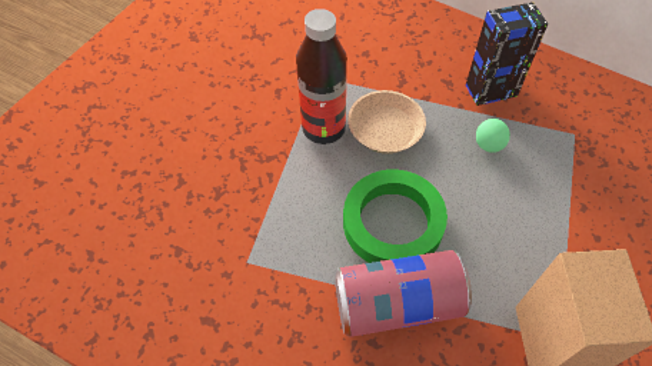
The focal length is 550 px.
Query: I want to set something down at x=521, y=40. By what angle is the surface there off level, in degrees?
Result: 90 deg
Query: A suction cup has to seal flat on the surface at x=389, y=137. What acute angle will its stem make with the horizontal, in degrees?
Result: 90 deg
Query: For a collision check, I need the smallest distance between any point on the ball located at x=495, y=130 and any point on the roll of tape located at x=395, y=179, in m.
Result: 0.087 m
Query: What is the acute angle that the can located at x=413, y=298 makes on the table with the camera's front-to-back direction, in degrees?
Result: 83 deg
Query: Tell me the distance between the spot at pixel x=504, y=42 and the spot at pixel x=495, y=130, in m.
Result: 0.098 m
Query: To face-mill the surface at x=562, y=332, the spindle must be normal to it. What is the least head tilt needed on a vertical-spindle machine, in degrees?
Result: 90 deg
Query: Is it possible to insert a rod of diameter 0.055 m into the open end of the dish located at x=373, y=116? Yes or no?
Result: Yes
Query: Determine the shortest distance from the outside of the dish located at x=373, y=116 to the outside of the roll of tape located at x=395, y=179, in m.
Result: 0.028 m
